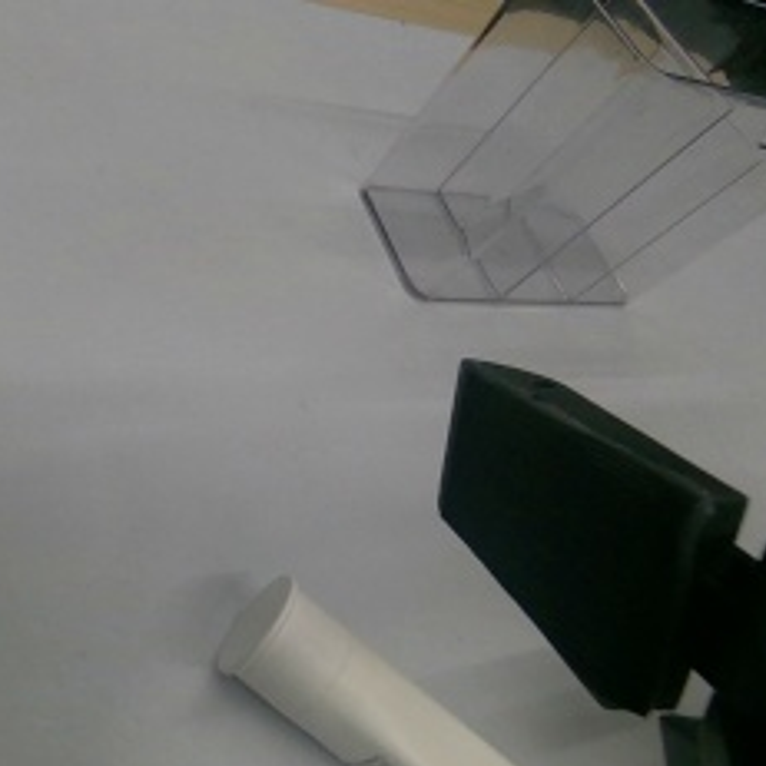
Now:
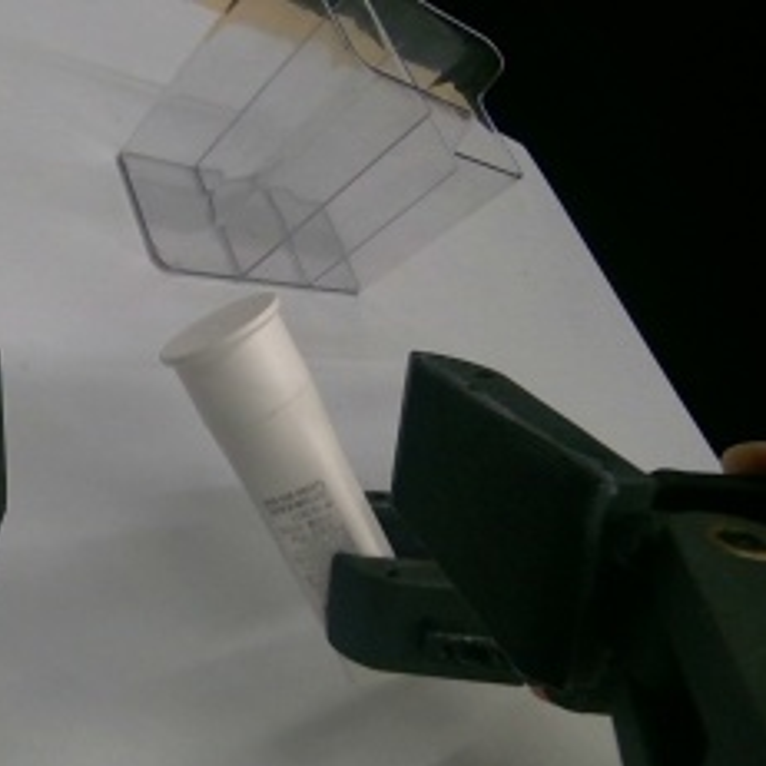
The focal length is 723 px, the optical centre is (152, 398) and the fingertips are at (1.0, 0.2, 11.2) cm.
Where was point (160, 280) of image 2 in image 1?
[415, 309]
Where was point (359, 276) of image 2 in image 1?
[627, 288]
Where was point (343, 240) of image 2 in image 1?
[606, 253]
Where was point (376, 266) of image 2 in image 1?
[647, 276]
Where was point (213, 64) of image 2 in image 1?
[465, 88]
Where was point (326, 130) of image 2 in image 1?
[603, 143]
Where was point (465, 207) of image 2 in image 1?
[765, 201]
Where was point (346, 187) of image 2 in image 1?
[627, 196]
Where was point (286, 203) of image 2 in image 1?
[550, 221]
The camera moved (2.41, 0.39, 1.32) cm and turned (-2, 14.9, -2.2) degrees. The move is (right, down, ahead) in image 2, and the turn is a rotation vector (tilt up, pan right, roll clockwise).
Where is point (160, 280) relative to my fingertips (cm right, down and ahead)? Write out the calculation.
In image 1: (415, 309)
Lens distortion: small
With the camera's turn undone = (415, 309) rotated by (2, -14.9, 2.2) degrees = (221, 295)
Disparity in x = 221 - 160 = 61 px
Pixels from centre = 221 - 152 = 69 px
Depth = (focal length · move right - pixels from centre · move ahead) / disparity = (723 · 2.41 - 69 · 1.32) / 61 = (1742.43 - 91.08) / 61 = 1651.35 / 61 = 27.1 cm
Right of the camera = (x - centre x) · depth / focal length = (160 - 152) · 27.1 / 723 = 0.3 cm
Down from the camera = (y - centre y) · depth / focal length = (280 - 398) · 27.1 / 723 = -4.4 cm
Offset = (right, down, depth) - fingertips = (0.3, -4.4, 27.1) - (1.0, 0.2, 11.2) = (-0.7, -4.6, 15.9) cm
Between the fingers? no
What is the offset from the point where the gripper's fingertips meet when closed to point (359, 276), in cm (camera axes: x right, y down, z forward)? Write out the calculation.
In image 1: (627, 288)
Lens distortion: small, but the parallax is too slight for a reliable depth
Depth ≈ 32.0 cm
Right of the camera = (x - centre x) · depth / focal length = (359 - 152) · 32.0 / 723 = 9.2 cm
Down from the camera = (y - centre y) · depth / focal length = (276 - 398) · 32.0 / 723 = -5.4 cm
Offset = (right, down, depth) - fingertips = (9.2, -5.4, 32.0) - (1.0, 0.2, 11.2) = (8.2, -5.6, 20.8) cm
Between the fingers? no
